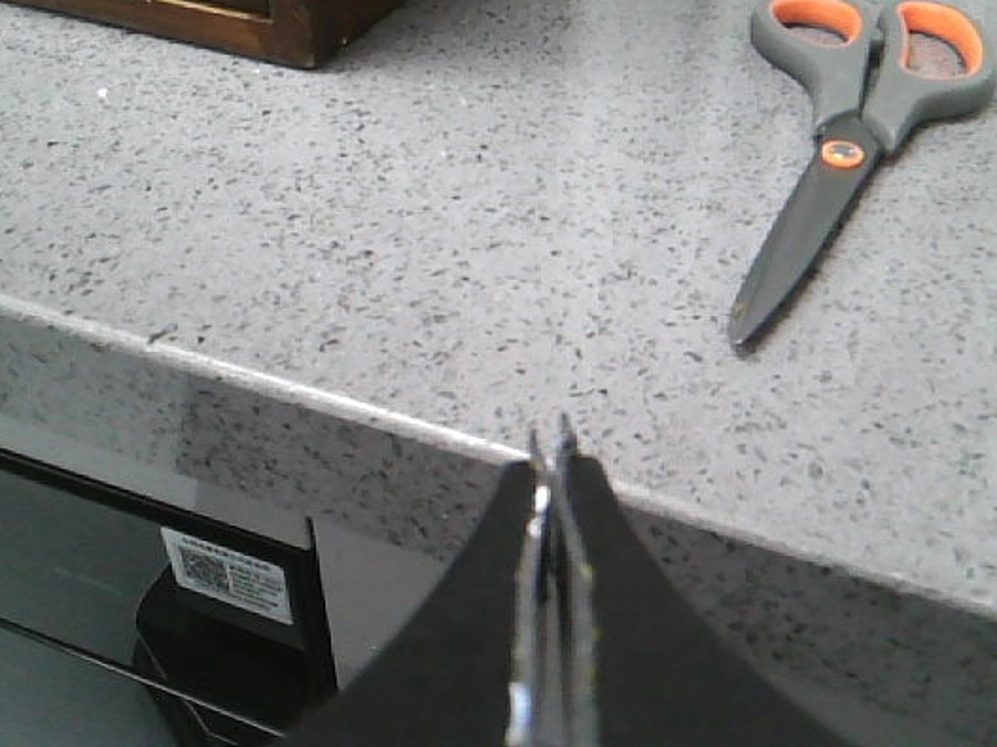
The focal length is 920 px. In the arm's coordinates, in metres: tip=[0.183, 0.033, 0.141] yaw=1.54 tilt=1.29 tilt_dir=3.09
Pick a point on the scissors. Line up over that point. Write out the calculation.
Scissors: at (869, 118)
Where the gripper would land: (548, 689)
Gap right in the picture ≈ 0.098 m
Gap up in the picture ≈ 0.171 m
Picture right, in the arm's axes = (cos(yaw), sin(yaw)) = (cos(1.54), sin(1.54)) = (0.031, 1.000)
Picture up, in the arm's axes = (-sin(yaw), cos(yaw)) = (-1.000, 0.031)
Move = gap right × picture right + gap up × picture up = 0.098 × (0.031, 1.000) + 0.171 × (-1.000, 0.031) = (-0.168, 0.103) m
New position = tip + move = (0.183, 0.033) + (-0.168, 0.103) = (0.015, 0.136) m
Length of the move = √((-0.168)² + 0.103²) = 0.197 m
Lined up before the move (within 0.02 m)? 0.197 ≥ 0.02, so no
